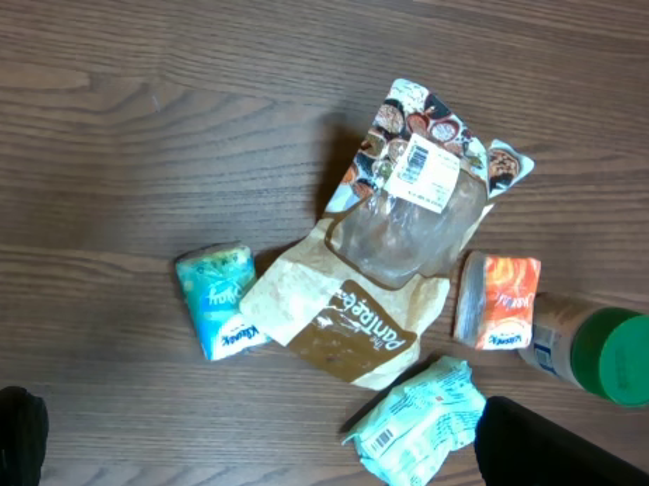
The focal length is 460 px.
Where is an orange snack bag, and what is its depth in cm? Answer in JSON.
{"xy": [497, 292], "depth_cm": 35.1}
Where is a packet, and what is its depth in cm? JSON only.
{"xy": [419, 426], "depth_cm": 36.0}
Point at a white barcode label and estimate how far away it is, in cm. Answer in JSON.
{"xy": [422, 180], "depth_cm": 29.7}
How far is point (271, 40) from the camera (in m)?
0.333
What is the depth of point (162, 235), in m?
0.332
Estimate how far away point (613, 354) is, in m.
0.311
